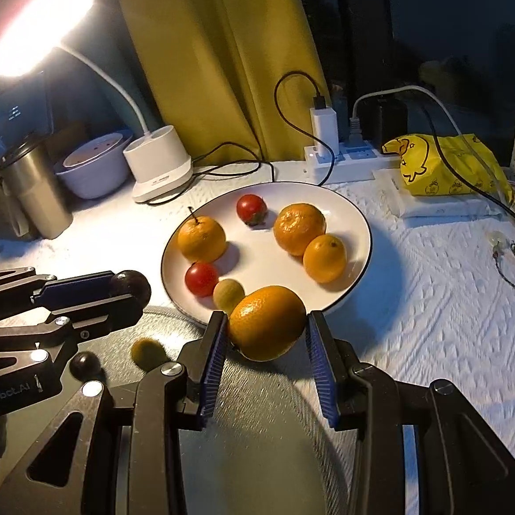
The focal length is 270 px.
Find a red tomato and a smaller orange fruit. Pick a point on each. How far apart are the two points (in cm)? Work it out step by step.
Red tomato: pixel (202, 275), depth ≈ 20.6 cm
Smaller orange fruit: pixel (325, 255), depth ≈ 18.7 cm
Gap in the image plane ≈ 9.2 cm
Depth gap = 20.6 − 18.7 = 1.9 cm
Distance = √(gap in the image plane² + depth gap²) = √(9.2² + 1.9²) = 9.4 cm
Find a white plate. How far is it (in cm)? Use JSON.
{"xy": [253, 259], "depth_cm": 24.0}
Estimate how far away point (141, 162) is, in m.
0.374
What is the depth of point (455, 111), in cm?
34.8
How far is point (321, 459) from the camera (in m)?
0.116
